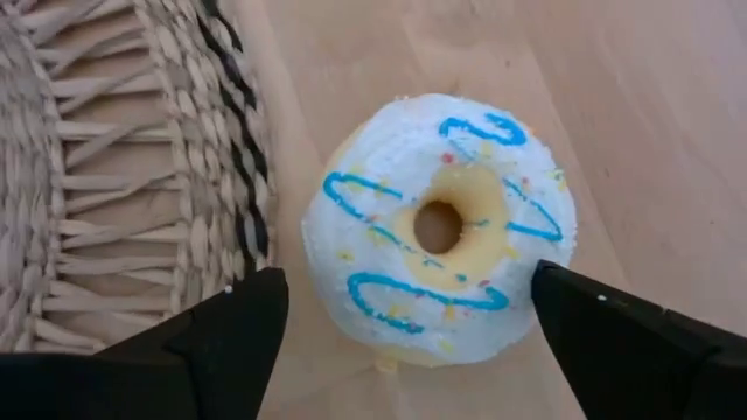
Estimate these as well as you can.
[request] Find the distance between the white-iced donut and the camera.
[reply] 9.8 centimeters
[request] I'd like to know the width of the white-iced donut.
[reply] 6.3 centimeters
